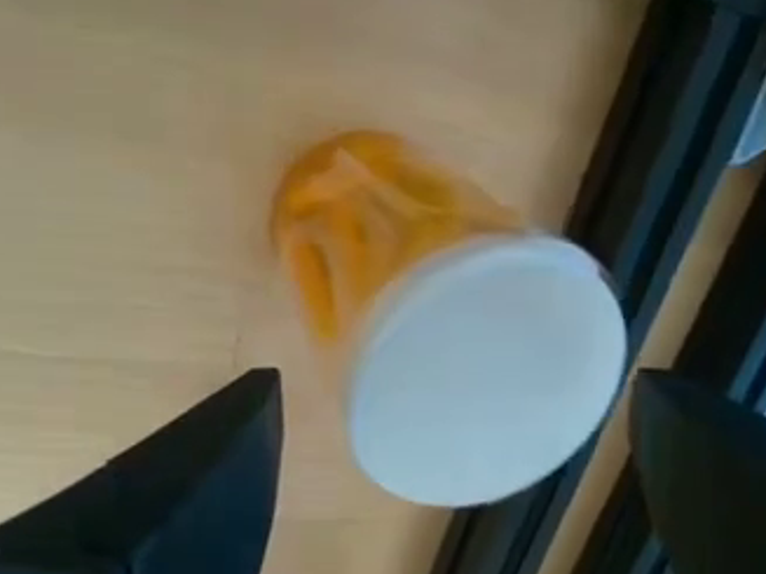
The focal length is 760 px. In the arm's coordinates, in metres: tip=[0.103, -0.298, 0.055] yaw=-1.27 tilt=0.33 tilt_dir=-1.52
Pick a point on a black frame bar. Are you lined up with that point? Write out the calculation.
Black frame bar: pixel (689, 172)
Spot straight below the gripper: (448, 414)
Offset right in the image ≈ 0.077 m
Offset up in the image ≈ 0.015 m
Image right, in the arm's axes = (cos(yaw), sin(yaw)) = (cos(-1.27), sin(-1.27)) = (0.296, -0.955)
Image up, in the arm's axes = (-sin(yaw), cos(yaw)) = (0.955, 0.296)
Move = offset right × image right + offset up × image up = 0.077 × (0.296, -0.955) + 0.015 × (0.955, 0.296) = (0.037, -0.069) m
Target = tip + move = (0.103, -0.298) + (0.037, -0.069) = (0.140, -0.367) m
Distance to move = √(0.037² + (-0.069)²) = 0.078 m
Lined up (within 0.02 m)? 0.078 ≥ 0.02, so no
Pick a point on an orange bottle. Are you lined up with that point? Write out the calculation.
Orange bottle: pixel (432, 350)
Spot straight below the gripper: (448, 414)
Offset right in the image ≈ -0.004 m
Offset up in the image ≈ 0.012 m
Image right, in the arm's axes = (cos(yaw), sin(yaw)) = (cos(-1.27), sin(-1.27)) = (0.296, -0.955)
Image up, in the arm's axes = (-sin(yaw), cos(yaw)) = (0.955, 0.296)
Move = offset right × image right + offset up × image up = -0.004 × (0.296, -0.955) + 0.012 × (0.955, 0.296) = (0.010, 0.007) m
Target = tip + move = (0.103, -0.298) + (0.010, 0.007) = (0.113, -0.291) m
Distance to move = √(0.010² + 0.007²) = 0.012 m
Lined up (within 0.02 m)? 0.012 < 0.02, so yes
